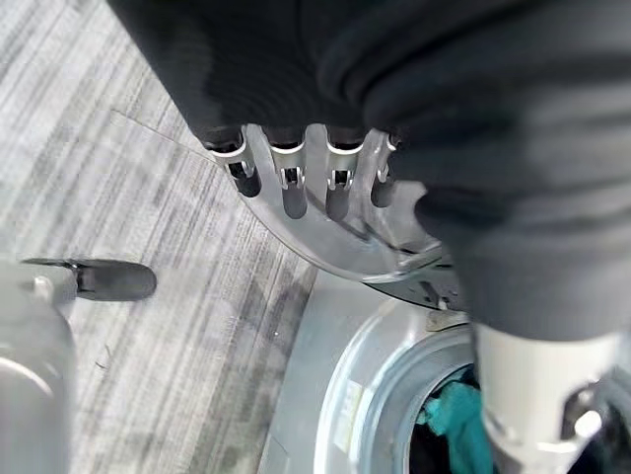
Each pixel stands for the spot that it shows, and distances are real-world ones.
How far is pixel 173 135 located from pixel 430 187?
58.2 cm

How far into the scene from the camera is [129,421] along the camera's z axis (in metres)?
0.495

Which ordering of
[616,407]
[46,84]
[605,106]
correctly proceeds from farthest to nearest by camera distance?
[46,84], [616,407], [605,106]

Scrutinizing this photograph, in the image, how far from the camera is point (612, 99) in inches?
1.55

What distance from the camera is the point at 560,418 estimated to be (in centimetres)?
6.7

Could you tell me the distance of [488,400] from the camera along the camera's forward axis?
79mm

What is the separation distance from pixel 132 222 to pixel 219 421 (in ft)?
1.246

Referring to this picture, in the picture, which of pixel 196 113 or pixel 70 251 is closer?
pixel 196 113

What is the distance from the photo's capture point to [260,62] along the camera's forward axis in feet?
0.216

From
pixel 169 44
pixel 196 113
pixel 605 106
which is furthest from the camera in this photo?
pixel 196 113

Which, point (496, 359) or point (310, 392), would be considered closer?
point (496, 359)

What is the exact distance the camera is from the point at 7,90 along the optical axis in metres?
0.435

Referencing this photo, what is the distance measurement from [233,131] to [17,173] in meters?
0.529

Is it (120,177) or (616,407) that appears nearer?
(616,407)

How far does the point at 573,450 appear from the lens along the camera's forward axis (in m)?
0.071

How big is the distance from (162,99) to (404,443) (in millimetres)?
655

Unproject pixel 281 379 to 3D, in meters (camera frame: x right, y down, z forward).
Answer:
(-0.083, 0.253, 0.630)

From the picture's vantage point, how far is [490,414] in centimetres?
8.0

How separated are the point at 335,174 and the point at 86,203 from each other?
0.492 meters

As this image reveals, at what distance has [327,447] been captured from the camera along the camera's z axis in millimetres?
439

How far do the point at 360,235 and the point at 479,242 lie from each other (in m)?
0.206

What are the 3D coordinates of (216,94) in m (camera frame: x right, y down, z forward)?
(-0.027, -0.041, 0.078)

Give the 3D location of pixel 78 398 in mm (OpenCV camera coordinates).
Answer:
(-362, 212, 460)
